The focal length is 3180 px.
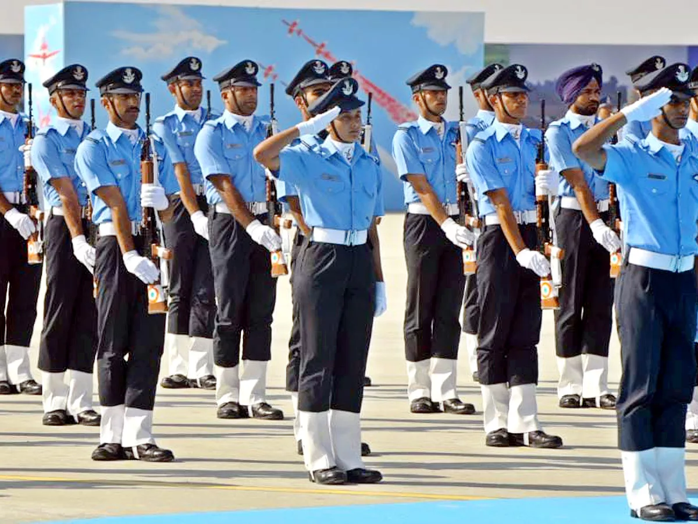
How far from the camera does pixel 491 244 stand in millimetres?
19976

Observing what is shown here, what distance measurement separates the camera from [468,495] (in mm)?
16717

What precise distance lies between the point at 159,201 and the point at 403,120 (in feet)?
136

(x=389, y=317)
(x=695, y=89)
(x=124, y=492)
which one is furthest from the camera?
(x=389, y=317)

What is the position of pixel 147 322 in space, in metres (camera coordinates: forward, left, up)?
(18.32, 1.16, -0.35)

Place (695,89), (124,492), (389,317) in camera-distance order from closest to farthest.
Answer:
(124,492), (695,89), (389,317)

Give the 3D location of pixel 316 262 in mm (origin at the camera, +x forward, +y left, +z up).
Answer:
(17128, 174, -2)

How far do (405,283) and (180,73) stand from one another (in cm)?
1559

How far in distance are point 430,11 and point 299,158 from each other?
42.8 m

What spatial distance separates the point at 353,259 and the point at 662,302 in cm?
220

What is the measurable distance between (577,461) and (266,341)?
3.84 meters

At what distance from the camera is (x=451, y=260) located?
73.9ft

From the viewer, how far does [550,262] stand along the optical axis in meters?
19.9

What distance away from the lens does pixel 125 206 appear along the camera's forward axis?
1843 centimetres

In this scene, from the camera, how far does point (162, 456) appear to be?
18.4m

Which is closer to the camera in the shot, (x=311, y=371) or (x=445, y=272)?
(x=311, y=371)

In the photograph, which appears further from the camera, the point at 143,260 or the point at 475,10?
the point at 475,10

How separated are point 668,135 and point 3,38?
52.5m

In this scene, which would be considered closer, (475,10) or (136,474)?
(136,474)

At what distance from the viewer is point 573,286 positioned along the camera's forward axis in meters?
22.5

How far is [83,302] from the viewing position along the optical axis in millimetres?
21251

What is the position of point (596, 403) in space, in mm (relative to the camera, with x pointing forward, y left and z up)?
(22795, -1772, -1010)

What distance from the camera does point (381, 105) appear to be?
5967 centimetres
